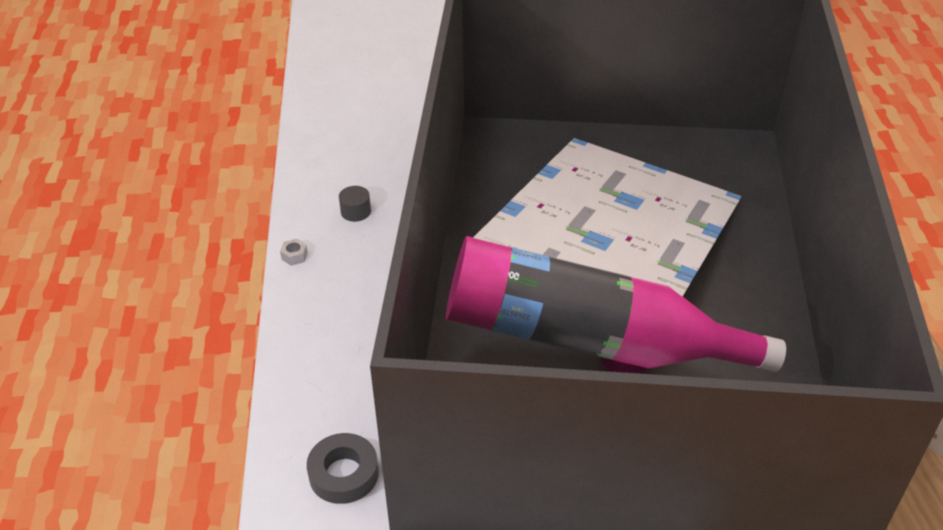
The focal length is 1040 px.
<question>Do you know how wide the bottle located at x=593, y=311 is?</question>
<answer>7.3cm.</answer>
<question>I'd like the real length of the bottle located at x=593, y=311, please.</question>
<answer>30.6cm.</answer>
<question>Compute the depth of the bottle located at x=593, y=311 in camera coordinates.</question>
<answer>88.8cm.</answer>
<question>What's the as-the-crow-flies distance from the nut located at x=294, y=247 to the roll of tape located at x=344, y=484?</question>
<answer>32.5cm.</answer>
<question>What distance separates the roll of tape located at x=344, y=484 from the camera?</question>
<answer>90.4cm.</answer>
